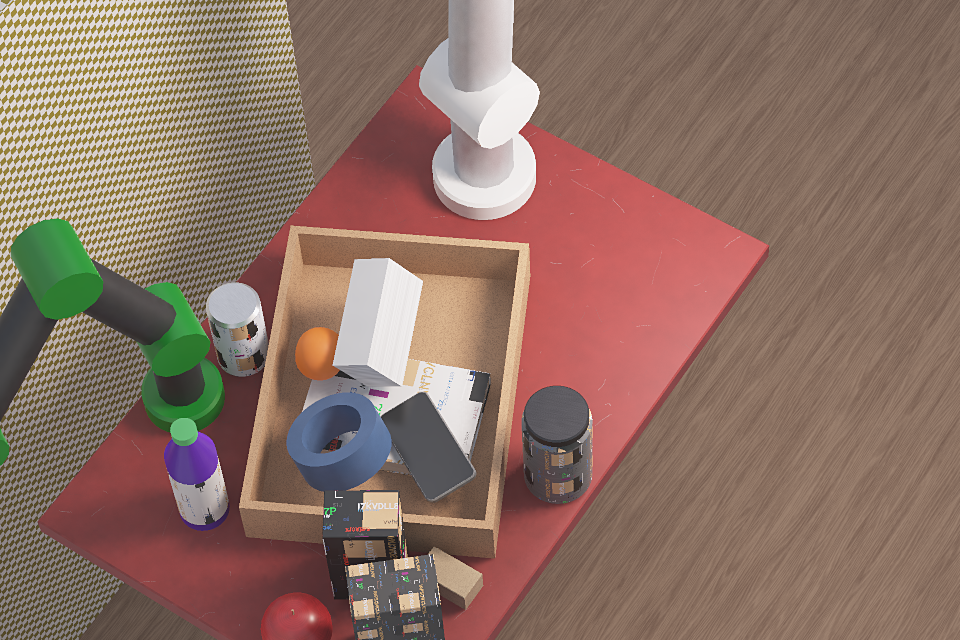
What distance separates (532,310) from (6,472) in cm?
77.9

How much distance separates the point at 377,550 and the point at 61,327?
2.339 feet

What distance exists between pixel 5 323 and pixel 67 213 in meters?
0.460

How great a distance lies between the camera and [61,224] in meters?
2.917

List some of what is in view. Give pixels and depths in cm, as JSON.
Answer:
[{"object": "block", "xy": [378, 322], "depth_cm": 316.0}, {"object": "phone", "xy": [428, 447], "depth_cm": 315.7}]

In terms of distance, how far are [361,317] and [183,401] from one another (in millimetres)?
244

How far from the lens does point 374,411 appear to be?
3114mm

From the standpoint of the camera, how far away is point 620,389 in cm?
324.8

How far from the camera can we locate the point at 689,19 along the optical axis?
462.1 centimetres

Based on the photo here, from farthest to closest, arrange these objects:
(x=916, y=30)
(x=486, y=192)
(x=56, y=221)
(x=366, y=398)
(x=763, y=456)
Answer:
(x=916, y=30)
(x=763, y=456)
(x=486, y=192)
(x=366, y=398)
(x=56, y=221)

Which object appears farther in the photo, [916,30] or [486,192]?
[916,30]

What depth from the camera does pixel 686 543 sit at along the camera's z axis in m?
4.081

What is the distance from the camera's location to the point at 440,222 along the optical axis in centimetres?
338.9

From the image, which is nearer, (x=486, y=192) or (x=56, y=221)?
(x=56, y=221)

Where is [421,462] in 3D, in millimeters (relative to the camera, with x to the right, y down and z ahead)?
(-70, 170, 3149)

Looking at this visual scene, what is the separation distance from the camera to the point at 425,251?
3300 mm

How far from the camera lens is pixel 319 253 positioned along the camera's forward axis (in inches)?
131.19

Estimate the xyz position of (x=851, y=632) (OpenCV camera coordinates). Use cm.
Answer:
(56.2, 47.2, 399.1)
